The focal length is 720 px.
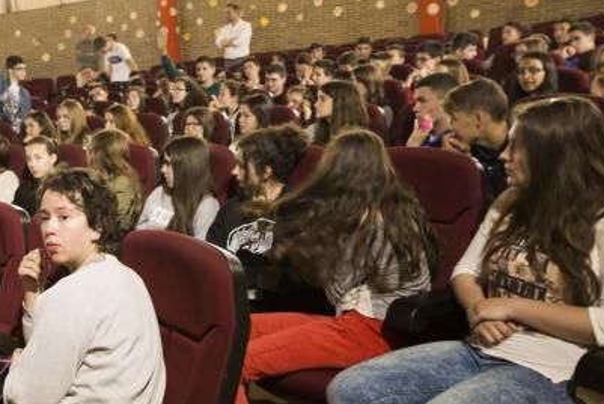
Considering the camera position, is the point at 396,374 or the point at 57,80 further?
the point at 57,80

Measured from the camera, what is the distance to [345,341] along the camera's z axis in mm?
2200

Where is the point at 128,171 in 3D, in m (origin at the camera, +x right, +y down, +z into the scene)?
(-0.80, -0.14, 3.25)

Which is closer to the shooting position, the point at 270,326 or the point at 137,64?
the point at 270,326

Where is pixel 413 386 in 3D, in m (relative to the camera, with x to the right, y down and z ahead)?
(0.26, 0.46, 1.89)

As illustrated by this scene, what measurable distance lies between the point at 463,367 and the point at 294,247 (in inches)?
24.1

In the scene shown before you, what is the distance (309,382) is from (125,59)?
8.06 metres

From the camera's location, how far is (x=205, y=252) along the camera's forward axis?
1.59 metres

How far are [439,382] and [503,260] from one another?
35 cm

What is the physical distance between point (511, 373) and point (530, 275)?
0.25m

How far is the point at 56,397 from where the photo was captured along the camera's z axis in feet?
4.70

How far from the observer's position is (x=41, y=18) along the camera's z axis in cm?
1294

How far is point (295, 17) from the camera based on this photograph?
11.6m

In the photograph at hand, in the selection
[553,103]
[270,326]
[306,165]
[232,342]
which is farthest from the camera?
[306,165]

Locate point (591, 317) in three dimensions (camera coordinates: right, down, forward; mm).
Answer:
(601, 252, 1741)

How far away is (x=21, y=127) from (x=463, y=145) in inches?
173

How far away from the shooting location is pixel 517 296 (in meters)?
1.94

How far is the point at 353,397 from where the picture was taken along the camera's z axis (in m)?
1.87

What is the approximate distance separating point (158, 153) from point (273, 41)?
737cm

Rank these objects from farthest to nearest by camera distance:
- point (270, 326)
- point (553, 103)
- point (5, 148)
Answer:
point (5, 148), point (270, 326), point (553, 103)

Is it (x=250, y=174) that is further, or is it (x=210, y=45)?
(x=210, y=45)

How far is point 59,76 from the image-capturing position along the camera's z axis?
12.4 meters

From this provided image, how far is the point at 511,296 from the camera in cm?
194
